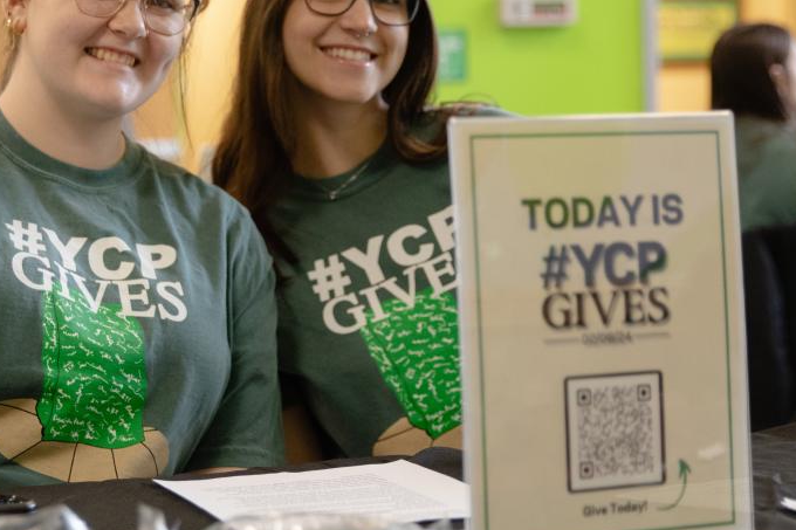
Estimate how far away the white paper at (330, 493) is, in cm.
107.0
